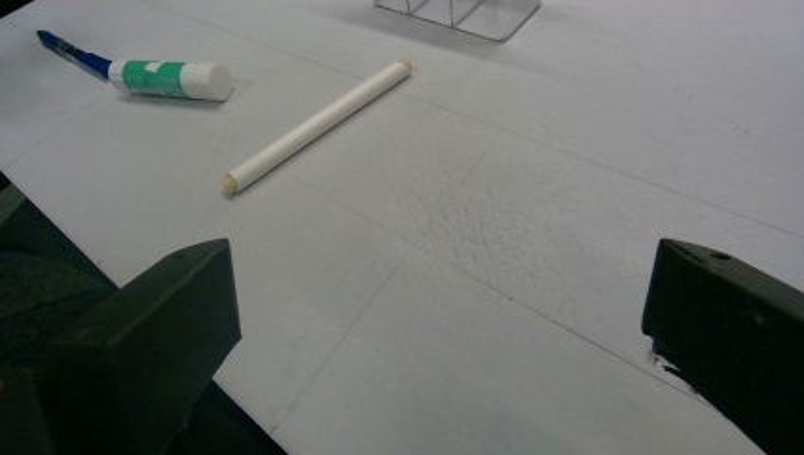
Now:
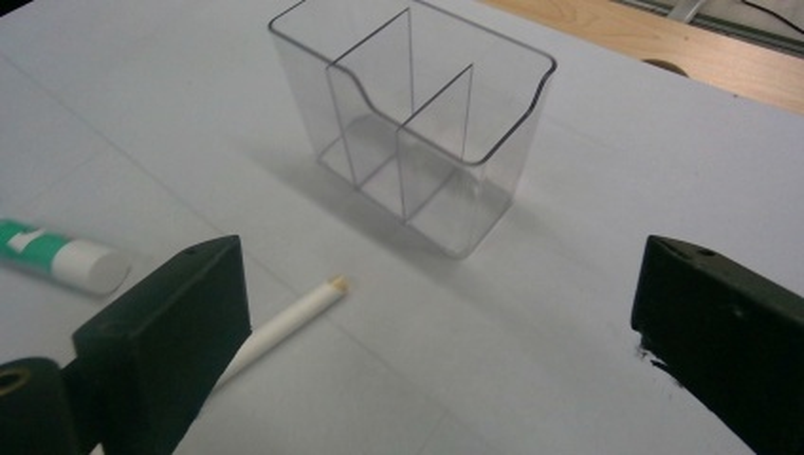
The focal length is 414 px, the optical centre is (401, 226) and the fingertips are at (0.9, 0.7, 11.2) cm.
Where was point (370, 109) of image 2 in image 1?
out of view
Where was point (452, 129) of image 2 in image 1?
out of view
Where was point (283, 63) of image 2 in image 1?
out of view
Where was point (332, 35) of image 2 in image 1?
out of view
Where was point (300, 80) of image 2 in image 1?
out of view
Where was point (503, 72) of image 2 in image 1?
out of view
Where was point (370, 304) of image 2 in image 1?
[432, 79]
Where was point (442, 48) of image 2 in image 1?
out of view
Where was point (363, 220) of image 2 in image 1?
[418, 34]
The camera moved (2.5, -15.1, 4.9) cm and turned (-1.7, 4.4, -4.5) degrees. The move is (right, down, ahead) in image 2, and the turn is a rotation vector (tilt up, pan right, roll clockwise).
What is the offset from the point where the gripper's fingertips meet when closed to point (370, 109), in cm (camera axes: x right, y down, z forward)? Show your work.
Match in image 1: out of view, so can't triangulate
Depth by eye ≈ 20.3 cm
Right of the camera = (x − centre x) × depth ÷ focal length = (370 − 401) × 20.3 ÷ 414 = -1.5 cm
Down from the camera = (y − centre y) × depth ÷ focal length = (109 − 226) × 20.3 ÷ 414 = -5.7 cm
Offset = (right, down, depth) − fingertips = (-1.5, -5.7, 20.3) − (0.9, 0.7, 11.2) = (-2.4, -6.4, 9.1) cm
Would the fingertips close on that exact spot? no
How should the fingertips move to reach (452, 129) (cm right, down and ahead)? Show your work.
Match in image 1: out of view, so can't triangulate
Depth by eye ≈ 27.9 cm
Right of the camera = (x − centre x) × depth ÷ focal length = (452 − 401) × 27.9 ÷ 414 = 3.4 cm
Down from the camera = (y − centre y) × depth ÷ focal length = (129 − 226) × 27.9 ÷ 414 = -6.5 cm
Offset = (right, down, depth) − fingertips = (3.4, -6.5, 27.9) − (0.9, 0.7, 11.2) = (2.5, -7.2, 16.7) cm
Would the fingertips close on that exact spot? no
